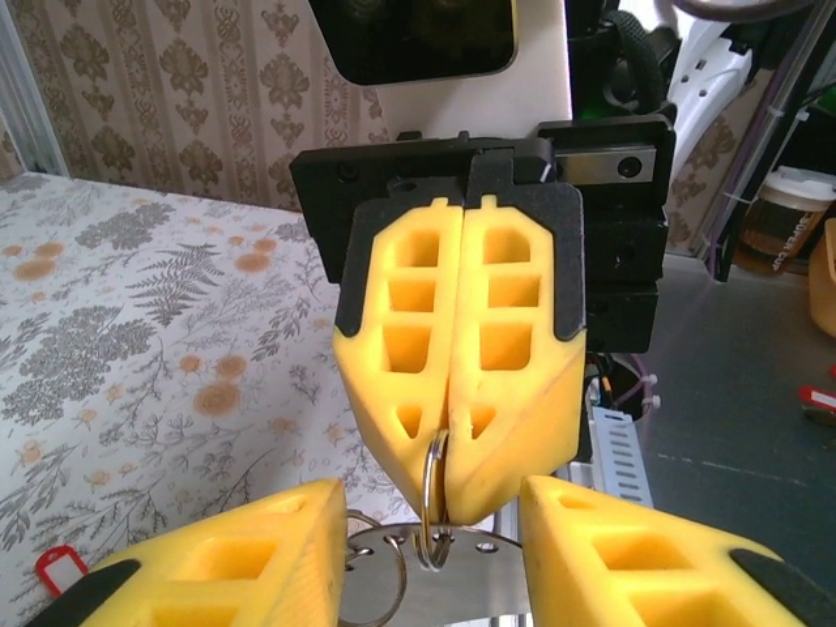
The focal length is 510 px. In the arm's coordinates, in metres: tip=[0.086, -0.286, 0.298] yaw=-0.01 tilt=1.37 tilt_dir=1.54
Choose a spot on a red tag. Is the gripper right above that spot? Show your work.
Red tag: at (59, 567)
Spot straight below the gripper: (432, 500)
Offset right in the picture ≈ -0.225 m
Offset up in the picture ≈ 0.110 m, after correcting for the viewing angle (in raw pixels, the point is below the landing spot)
Picture right, in the arm's axes = (cos(yaw), sin(yaw)) = (cos(-0.01), sin(-0.01)) = (1.000, -0.010)
Picture up, in the arm's axes = (-sin(yaw), cos(yaw)) = (0.010, 1.000)
Move = offset right × picture right + offset up × picture up = -0.225 × (1.000, -0.010) + 0.110 × (0.010, 1.000) = (-0.224, 0.112) m
Goal = tip + move = (0.086, -0.286) + (-0.224, 0.112) = (-0.138, -0.174) m
Distance to move = √((-0.224)² + 0.112²) = 0.250 m
Lined up (within 0.02 m)? 0.250 ≥ 0.02, so no
